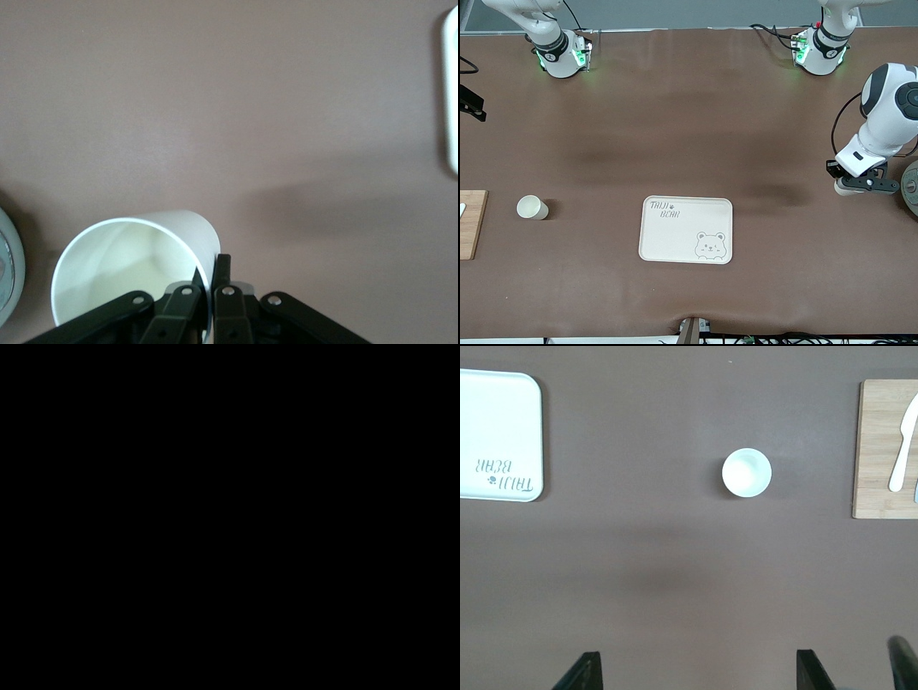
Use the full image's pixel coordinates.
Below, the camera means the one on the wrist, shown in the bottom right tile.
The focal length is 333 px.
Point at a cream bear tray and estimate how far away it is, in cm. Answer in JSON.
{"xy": [491, 434], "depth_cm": 58.9}
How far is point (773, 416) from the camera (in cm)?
58.4
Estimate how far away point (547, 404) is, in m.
0.582
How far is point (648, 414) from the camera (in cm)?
58.3
